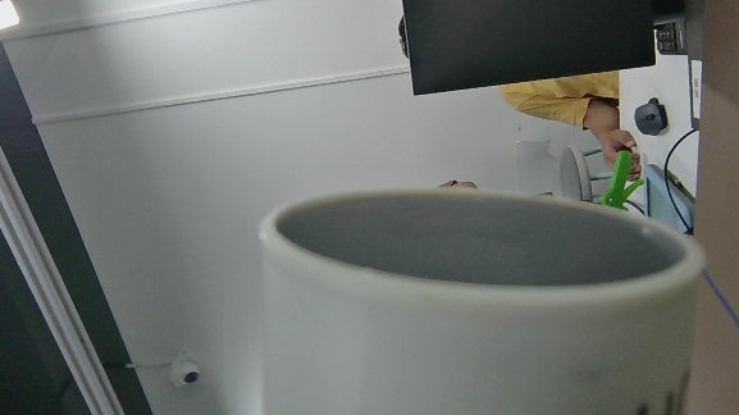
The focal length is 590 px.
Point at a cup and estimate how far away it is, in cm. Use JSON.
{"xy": [434, 317], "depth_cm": 9.1}
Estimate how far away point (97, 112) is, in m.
2.828
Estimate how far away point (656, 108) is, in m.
1.151
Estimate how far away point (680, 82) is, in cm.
105.2
